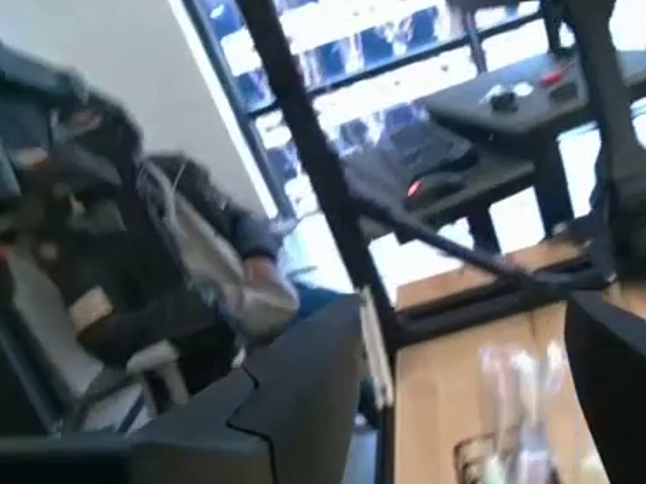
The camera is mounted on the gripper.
<question>How far off is the spot at pixel x=464, y=184 from whoever took this picture (metres)? Leave out the unit.</question>
<answer>1.04</answer>
<question>In this picture, how far from the camera is the spot at pixel x=160, y=410 (metres)? Leave out the unit.</question>
<answer>1.52</answer>
<question>does the spot at pixel x=566, y=287 sit further than 0.3 m away from the lens</question>
<answer>yes</answer>
<question>What's the depth to the spot at pixel x=191, y=7 (metres)? Leave out the unit.</question>
<answer>3.52</answer>
<question>Is it more than 1.8 m from the camera to the spot at pixel x=224, y=84?</question>
<answer>yes</answer>
